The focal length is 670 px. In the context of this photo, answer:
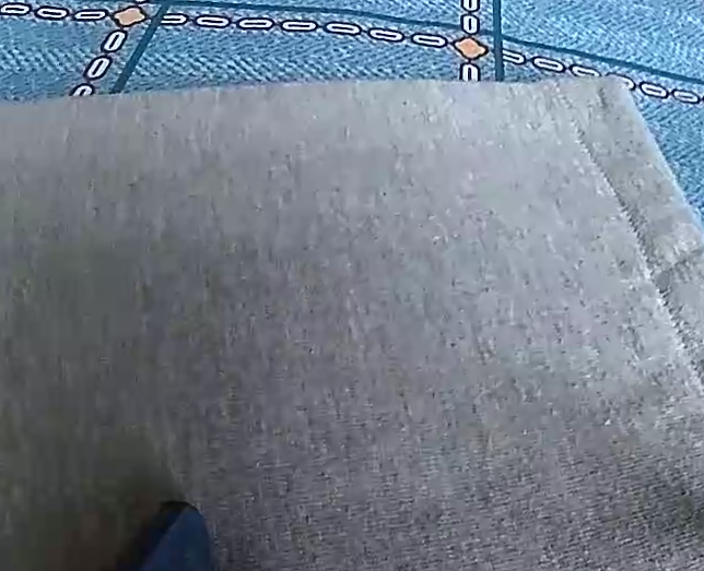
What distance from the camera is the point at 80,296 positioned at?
136 mm

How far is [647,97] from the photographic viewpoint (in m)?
0.234

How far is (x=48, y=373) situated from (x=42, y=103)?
94mm

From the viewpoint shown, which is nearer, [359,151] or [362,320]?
[362,320]

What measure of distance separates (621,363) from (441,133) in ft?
0.271

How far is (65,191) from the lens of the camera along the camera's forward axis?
0.507 ft

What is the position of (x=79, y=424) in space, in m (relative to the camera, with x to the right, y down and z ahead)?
(-0.052, 0.025, 0.118)

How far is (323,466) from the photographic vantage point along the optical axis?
4.58 inches

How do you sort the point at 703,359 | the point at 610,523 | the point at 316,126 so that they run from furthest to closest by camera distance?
the point at 316,126 > the point at 703,359 > the point at 610,523

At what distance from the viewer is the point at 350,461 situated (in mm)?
117

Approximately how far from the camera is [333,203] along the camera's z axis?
0.160m

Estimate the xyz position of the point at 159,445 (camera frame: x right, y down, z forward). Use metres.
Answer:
(-0.036, 0.028, 0.117)

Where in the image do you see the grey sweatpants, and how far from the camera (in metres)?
(265, 369), 0.129 metres

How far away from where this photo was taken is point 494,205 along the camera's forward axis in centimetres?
16.4

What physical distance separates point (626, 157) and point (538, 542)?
0.117 meters

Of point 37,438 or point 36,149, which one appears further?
point 36,149

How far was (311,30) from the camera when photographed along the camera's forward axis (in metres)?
0.222

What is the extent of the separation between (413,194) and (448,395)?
0.058 meters
